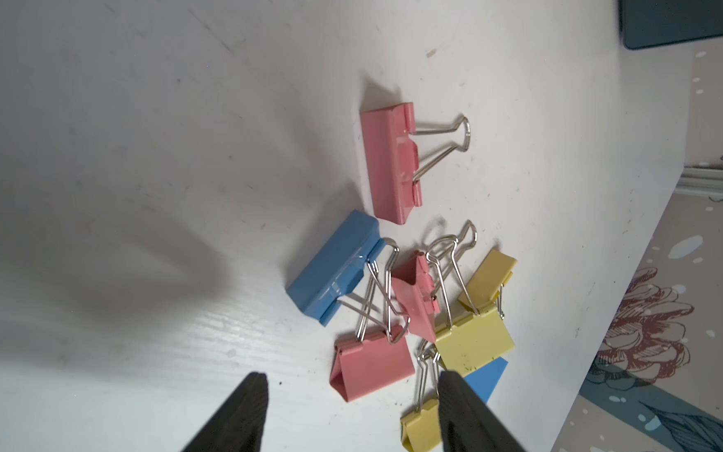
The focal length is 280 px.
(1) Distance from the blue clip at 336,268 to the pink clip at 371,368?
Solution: 7.1 centimeters.
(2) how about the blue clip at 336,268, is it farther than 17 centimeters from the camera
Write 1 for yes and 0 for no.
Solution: 0
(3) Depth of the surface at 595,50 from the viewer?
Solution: 25.0 centimeters.
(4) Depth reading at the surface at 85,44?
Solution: 7.5 centimeters.
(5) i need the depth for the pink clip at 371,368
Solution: 16.1 centimeters.
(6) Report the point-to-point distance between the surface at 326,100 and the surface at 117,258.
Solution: 9.5 centimeters.
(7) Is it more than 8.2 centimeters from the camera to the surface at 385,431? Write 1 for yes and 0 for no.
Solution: 1
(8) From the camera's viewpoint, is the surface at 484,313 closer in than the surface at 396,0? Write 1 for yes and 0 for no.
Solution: 0
